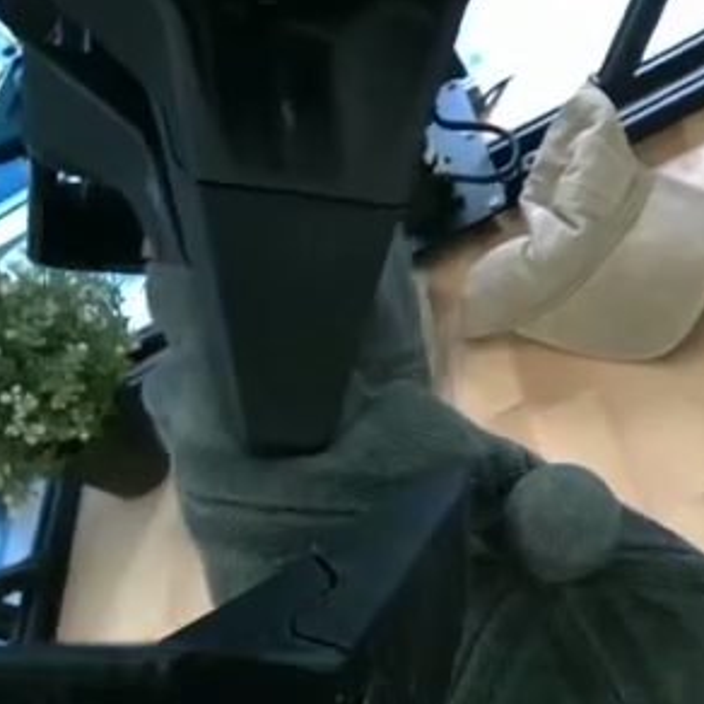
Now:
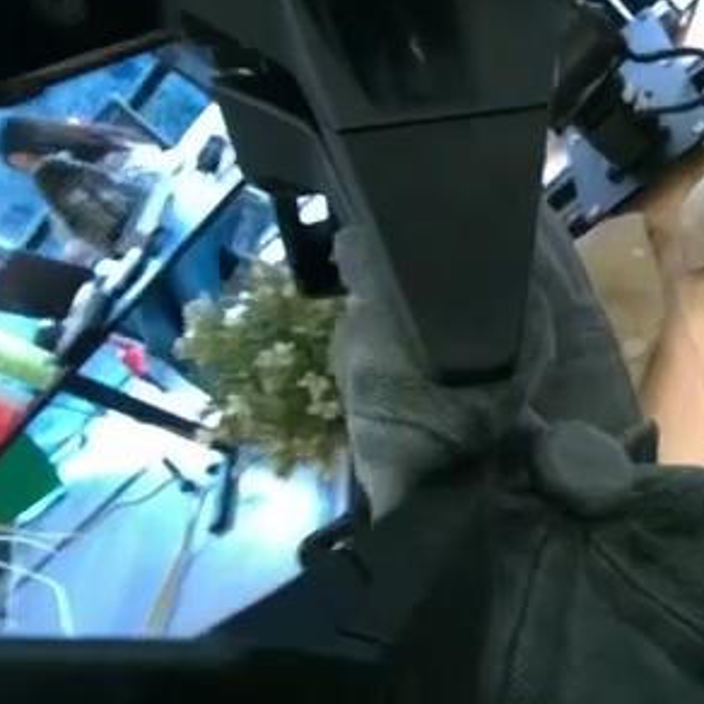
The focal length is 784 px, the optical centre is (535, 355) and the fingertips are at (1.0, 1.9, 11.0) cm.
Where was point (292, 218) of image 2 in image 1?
[48, 180]
